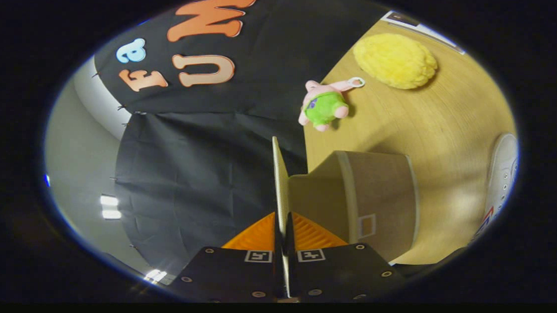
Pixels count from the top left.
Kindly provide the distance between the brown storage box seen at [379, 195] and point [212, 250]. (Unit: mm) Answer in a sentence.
The distance from the brown storage box seen at [379, 195] to point [212, 250] is 181 millimeters.
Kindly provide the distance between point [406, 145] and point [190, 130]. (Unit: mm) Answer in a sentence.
The distance from point [406, 145] to point [190, 130] is 1114 millimeters.
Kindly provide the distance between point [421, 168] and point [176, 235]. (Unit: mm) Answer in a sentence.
The distance from point [421, 168] to point [176, 235] is 1179 millimeters.
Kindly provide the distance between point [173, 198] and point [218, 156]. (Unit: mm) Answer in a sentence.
The distance from point [173, 198] to point [218, 156] is 433 millimeters.
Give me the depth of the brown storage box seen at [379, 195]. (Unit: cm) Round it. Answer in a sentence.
The depth of the brown storage box seen at [379, 195] is 16 centimeters.
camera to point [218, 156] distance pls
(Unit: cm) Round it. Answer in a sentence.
From the viewpoint of this photo, point [218, 156] is 100 centimeters away.
